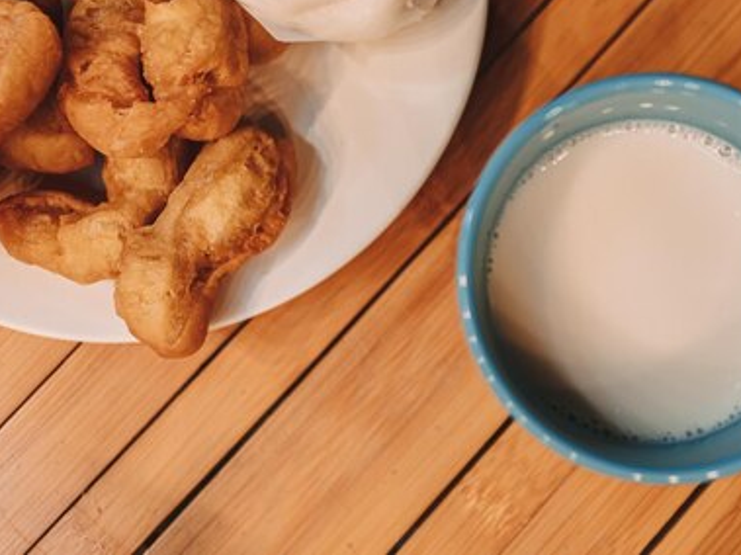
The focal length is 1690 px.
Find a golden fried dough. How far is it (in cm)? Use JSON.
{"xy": [204, 239], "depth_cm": 42.0}
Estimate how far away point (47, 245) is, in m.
0.424
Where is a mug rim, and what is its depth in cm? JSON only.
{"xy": [523, 401], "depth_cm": 37.3}
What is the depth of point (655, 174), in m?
0.402
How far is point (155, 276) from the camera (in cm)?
41.4
